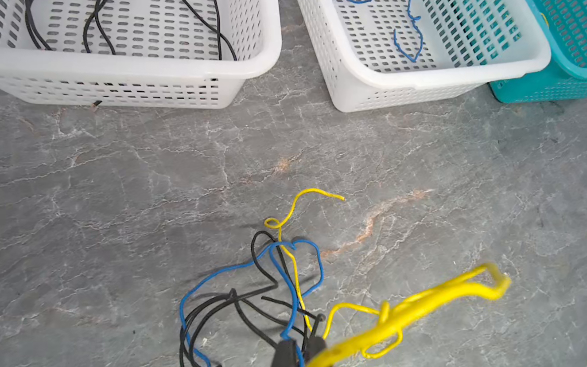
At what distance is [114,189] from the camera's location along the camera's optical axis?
0.278 meters

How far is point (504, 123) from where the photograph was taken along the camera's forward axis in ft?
1.417

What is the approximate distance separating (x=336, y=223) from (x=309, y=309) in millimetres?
86

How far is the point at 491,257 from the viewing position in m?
0.350

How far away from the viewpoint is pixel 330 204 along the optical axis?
32.4cm

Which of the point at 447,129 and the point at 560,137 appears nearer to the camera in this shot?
the point at 447,129

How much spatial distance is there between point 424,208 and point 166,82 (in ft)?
0.968

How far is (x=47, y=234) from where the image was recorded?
253mm

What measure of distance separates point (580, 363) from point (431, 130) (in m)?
0.297

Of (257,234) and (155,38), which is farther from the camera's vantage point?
(155,38)

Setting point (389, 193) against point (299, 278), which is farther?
point (389, 193)

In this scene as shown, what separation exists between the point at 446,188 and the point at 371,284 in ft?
0.510

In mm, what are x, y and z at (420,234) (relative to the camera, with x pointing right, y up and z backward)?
(144, -54, -338)

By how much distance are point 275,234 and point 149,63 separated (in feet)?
0.574

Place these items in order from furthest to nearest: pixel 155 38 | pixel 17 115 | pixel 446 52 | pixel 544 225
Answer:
pixel 446 52, pixel 544 225, pixel 155 38, pixel 17 115

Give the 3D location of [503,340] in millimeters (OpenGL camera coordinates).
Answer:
(226, -158, -319)

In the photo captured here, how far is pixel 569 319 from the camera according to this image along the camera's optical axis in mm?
348

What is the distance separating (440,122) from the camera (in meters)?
0.403

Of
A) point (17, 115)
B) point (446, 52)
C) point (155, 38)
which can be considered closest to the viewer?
point (17, 115)

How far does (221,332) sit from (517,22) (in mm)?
453

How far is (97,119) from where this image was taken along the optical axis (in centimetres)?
29.6

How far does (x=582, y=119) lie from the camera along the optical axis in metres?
0.482

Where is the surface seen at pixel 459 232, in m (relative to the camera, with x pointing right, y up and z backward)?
(0.195, -0.054, -0.352)
